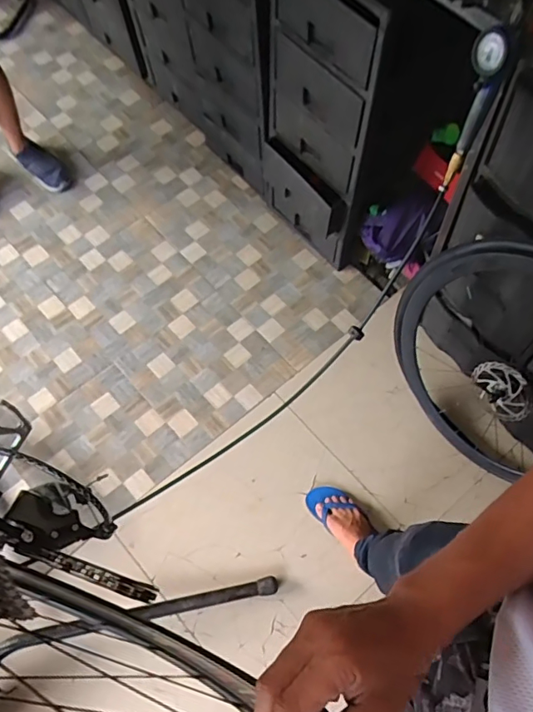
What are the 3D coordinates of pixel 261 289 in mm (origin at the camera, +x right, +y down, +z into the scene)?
(-10, -198, 1668)

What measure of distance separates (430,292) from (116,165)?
4.184 feet

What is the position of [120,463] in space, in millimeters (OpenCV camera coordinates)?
(-405, 309, 1440)

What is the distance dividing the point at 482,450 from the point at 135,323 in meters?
1.11

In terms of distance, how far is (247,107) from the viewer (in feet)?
5.19

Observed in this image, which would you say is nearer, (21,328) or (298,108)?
(298,108)

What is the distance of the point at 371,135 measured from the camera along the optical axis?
134.2 centimetres

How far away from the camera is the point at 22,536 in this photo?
36.8cm

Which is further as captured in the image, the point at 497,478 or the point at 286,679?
the point at 497,478

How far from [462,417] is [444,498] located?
228 millimetres

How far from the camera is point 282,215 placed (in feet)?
5.79

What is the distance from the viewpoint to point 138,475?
1423 millimetres

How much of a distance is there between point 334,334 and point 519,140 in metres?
0.76

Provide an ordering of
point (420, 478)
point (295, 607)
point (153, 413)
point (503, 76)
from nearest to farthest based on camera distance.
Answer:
point (503, 76) < point (295, 607) < point (420, 478) < point (153, 413)

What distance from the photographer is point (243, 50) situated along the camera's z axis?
143.3 cm

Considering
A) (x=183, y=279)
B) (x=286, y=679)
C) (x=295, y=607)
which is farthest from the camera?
(x=183, y=279)

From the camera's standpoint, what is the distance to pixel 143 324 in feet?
5.41

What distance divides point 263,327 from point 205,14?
2.728 ft

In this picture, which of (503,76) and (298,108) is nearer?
(503,76)

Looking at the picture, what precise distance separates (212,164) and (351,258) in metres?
0.63

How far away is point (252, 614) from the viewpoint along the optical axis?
1.20 metres

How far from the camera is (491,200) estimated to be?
1042mm

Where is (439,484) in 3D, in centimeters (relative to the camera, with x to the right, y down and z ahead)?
(47.6, 35.4, 132.9)
